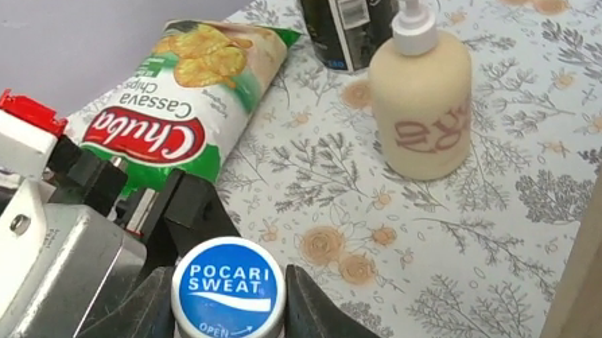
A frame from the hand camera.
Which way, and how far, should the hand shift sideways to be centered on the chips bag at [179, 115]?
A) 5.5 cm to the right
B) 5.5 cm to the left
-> B
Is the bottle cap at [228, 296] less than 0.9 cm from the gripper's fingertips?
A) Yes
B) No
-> B
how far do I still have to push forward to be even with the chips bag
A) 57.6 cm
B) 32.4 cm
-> B
